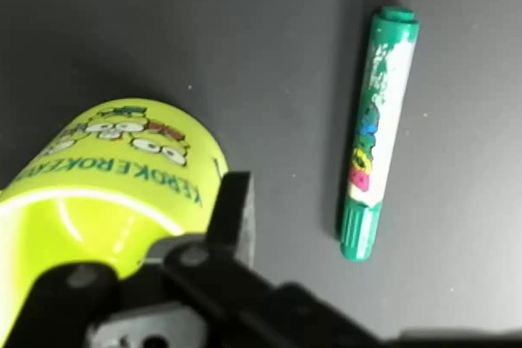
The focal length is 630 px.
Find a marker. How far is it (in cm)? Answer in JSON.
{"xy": [393, 34], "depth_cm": 25.7}
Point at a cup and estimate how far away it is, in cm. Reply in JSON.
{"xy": [116, 189], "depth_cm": 19.4}
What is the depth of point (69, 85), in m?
0.279
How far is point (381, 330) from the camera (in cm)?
33.0
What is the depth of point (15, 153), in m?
0.288
